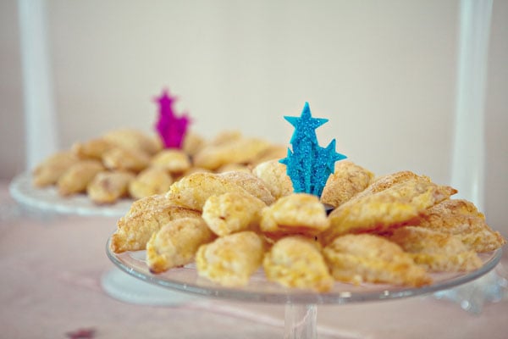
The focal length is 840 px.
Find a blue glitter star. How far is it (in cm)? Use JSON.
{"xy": [309, 155], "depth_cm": 66.4}
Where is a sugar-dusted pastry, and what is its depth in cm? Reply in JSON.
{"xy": [384, 208], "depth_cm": 58.1}
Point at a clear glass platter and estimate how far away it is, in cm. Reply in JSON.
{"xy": [289, 294], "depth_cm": 54.7}
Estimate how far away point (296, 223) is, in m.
0.569
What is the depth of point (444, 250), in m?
0.581
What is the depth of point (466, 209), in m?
0.647
